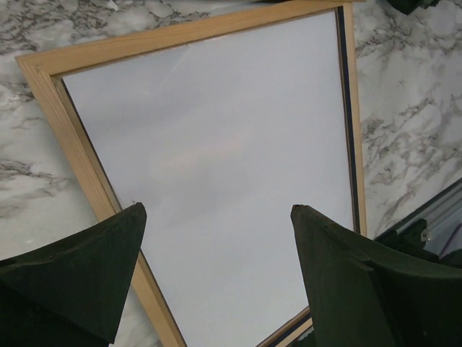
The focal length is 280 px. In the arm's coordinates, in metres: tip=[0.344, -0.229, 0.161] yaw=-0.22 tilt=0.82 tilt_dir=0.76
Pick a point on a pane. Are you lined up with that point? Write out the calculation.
Pane: at (219, 131)
Where the gripper would land if it went straight down: (149, 168)
Error right in the picture ≈ 0.075 m
Error up in the picture ≈ 0.032 m
Picture right, in the arm's axes = (cos(yaw), sin(yaw)) = (cos(-0.22), sin(-0.22)) = (0.976, -0.218)
Picture up, in the arm's axes = (-sin(yaw), cos(yaw)) = (0.218, 0.976)
Move = error right × picture right + error up × picture up = 0.075 × (0.976, -0.218) + 0.032 × (0.218, 0.976) = (0.080, 0.015) m
Goal = tip + move = (0.344, -0.229) + (0.080, 0.015) = (0.424, -0.214) m
Distance to move = √(0.080² + 0.015²) = 0.081 m
Lined up (within 0.02 m)? 0.081 ≥ 0.02, so no
